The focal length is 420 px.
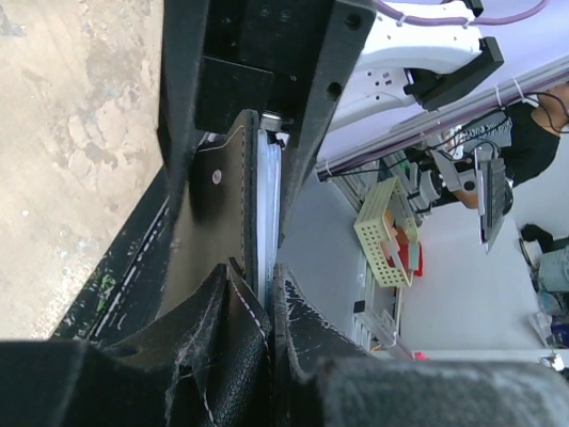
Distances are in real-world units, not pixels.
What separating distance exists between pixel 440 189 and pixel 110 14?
4.175 ft

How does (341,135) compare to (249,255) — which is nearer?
(249,255)

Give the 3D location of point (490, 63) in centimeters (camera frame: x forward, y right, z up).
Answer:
(44.6, 22.3, 16.3)

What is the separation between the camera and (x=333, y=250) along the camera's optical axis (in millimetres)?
955

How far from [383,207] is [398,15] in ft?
2.366

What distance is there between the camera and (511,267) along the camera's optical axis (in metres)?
2.833

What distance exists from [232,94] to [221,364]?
155 mm

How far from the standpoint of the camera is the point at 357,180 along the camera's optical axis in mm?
1196

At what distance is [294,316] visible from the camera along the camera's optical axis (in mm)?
95

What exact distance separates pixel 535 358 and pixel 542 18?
6.973ft

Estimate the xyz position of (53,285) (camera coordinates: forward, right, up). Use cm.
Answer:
(43.7, -24.6, -7.7)

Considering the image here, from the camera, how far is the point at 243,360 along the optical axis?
0.091 meters

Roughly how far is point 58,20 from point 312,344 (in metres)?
0.618

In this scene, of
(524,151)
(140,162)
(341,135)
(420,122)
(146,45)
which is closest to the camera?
(140,162)

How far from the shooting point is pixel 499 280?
2.814 meters

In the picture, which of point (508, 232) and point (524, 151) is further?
point (508, 232)

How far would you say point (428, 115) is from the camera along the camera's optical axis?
34.30 inches

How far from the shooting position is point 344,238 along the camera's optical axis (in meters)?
1.020

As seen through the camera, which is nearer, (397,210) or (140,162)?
(140,162)

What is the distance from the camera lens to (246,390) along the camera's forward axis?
0.284 ft

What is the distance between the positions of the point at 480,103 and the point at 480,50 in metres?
0.403

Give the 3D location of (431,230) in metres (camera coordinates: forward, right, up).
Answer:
(3.445, 1.214, -0.135)

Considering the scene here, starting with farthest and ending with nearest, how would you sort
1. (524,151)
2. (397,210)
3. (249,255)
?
(524,151) → (397,210) → (249,255)
